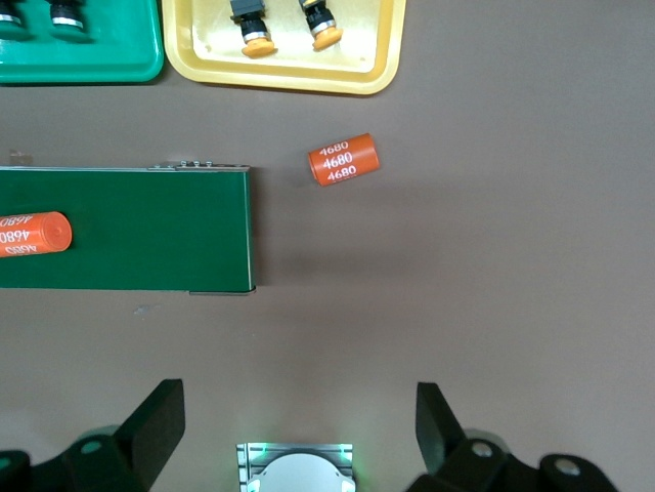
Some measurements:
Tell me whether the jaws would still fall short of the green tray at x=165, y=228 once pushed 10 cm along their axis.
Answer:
Yep
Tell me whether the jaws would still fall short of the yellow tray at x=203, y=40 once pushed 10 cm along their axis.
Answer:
Yep
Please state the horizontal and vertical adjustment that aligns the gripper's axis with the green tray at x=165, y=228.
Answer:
It's 7.2 in to the left and 1.9 in up in the gripper's frame.
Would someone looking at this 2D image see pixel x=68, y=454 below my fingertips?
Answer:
Yep.
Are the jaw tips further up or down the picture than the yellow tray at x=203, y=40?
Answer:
The jaw tips are further down in the picture.
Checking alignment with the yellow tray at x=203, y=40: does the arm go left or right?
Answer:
left
